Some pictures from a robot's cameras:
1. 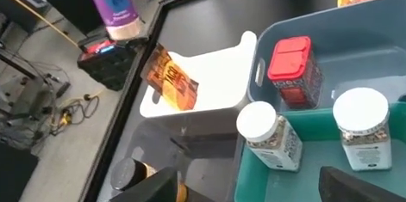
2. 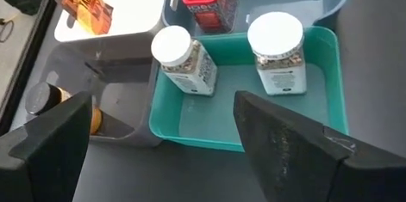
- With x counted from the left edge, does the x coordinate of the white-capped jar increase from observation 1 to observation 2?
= no
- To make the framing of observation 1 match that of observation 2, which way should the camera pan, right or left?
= right
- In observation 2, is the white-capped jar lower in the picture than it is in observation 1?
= no
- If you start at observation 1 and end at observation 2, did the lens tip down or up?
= down
